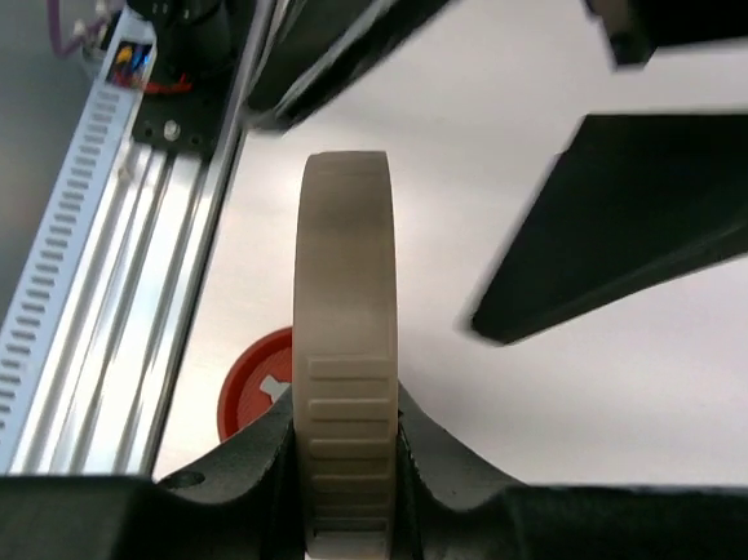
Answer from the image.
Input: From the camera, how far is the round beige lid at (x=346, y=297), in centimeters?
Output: 10.0 cm
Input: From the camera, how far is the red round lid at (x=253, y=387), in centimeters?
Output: 32.3 cm
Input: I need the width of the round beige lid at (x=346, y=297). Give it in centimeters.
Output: 2.0 cm
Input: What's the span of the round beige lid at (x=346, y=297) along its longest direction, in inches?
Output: 3.7 in
